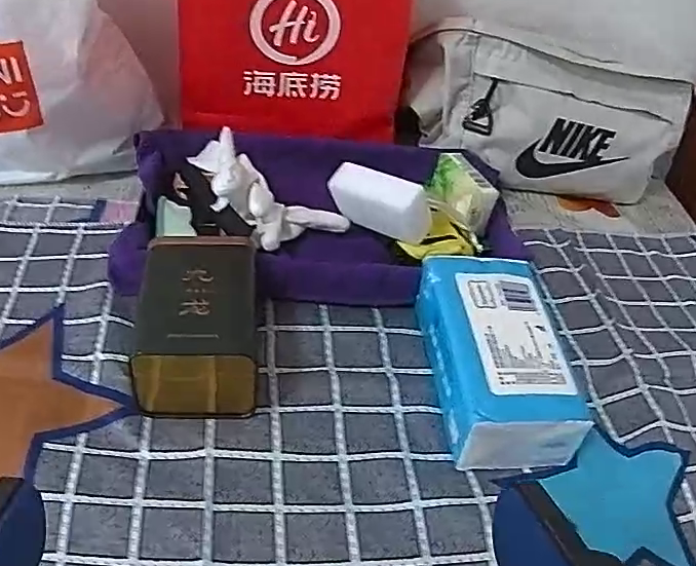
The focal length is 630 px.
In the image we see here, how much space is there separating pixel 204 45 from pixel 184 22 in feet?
0.105

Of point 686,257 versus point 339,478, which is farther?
point 686,257

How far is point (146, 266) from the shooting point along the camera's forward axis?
0.425 meters

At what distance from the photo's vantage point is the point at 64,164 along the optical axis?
0.564 m

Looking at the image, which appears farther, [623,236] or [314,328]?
[623,236]

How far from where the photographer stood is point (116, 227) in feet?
1.786

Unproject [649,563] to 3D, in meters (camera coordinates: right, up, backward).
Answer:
(0.205, -0.179, -0.354)

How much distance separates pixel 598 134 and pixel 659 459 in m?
0.385

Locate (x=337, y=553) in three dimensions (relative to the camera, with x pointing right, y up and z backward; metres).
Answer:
(-0.004, -0.157, -0.345)

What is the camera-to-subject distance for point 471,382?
39.1cm

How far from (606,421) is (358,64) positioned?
1.327 ft

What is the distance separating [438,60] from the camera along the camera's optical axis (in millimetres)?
660

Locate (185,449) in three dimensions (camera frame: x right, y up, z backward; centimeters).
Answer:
(-10.3, -10.6, -38.3)

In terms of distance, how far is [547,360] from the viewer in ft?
1.357

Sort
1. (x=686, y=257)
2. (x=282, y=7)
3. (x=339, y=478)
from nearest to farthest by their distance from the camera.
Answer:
(x=339, y=478)
(x=282, y=7)
(x=686, y=257)

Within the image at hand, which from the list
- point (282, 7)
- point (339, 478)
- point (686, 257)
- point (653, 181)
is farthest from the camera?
point (653, 181)

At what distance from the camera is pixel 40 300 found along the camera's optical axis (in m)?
0.464

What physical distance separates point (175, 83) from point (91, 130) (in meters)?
0.176

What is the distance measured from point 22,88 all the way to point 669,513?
0.622 m

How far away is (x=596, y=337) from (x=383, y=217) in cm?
21.4

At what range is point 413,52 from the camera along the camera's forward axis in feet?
2.287

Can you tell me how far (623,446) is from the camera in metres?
0.433

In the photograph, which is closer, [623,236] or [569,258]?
[569,258]
